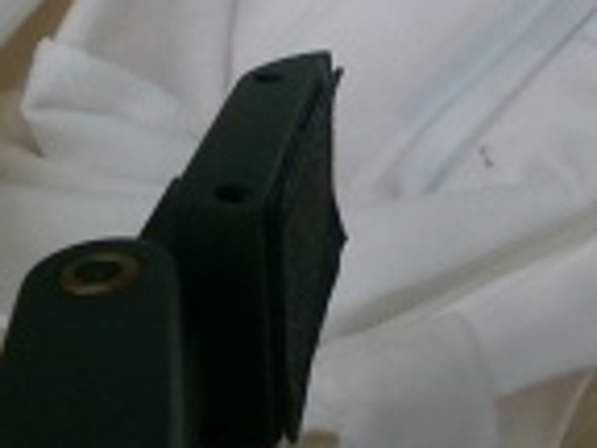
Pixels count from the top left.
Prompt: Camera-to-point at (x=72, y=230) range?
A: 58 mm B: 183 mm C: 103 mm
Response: B

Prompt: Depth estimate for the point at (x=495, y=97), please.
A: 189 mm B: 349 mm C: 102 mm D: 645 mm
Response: A

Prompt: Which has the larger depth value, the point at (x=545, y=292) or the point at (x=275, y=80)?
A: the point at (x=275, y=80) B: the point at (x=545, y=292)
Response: B

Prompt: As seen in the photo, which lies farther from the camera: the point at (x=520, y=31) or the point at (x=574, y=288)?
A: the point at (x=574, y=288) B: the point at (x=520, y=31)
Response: B

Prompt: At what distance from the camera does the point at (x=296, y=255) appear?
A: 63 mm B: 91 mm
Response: B

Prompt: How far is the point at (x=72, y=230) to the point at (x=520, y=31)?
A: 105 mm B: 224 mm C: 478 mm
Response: A

